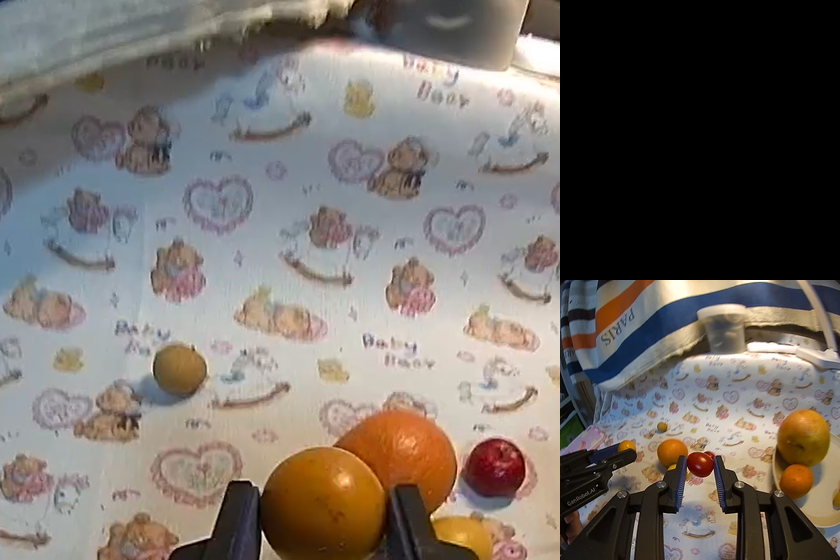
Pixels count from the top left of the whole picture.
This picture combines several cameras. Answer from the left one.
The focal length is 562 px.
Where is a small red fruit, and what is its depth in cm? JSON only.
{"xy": [494, 467], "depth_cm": 21.8}
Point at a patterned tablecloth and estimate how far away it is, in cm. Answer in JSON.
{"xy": [226, 254], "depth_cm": 30.0}
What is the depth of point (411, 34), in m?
0.261
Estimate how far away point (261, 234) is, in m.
0.298
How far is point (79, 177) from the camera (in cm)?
26.3
